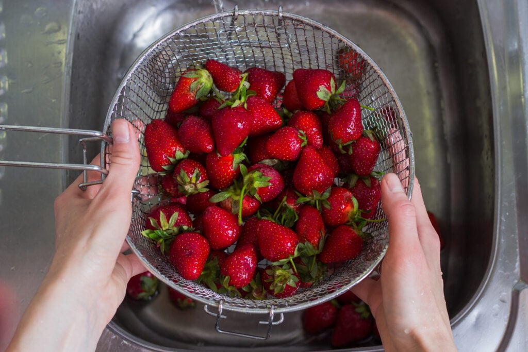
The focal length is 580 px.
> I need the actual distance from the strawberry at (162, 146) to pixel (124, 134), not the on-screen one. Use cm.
approximately 5.6 cm
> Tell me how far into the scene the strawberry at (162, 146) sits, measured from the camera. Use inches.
approximately 18.0 in
